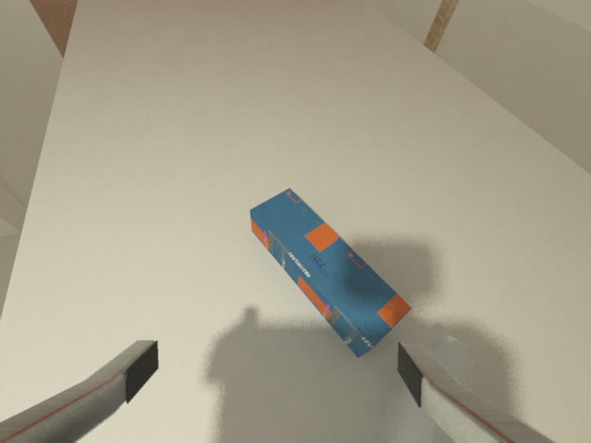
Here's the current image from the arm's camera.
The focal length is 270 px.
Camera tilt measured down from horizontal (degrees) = 55
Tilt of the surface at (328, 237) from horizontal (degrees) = 0
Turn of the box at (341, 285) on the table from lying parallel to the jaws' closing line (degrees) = 50
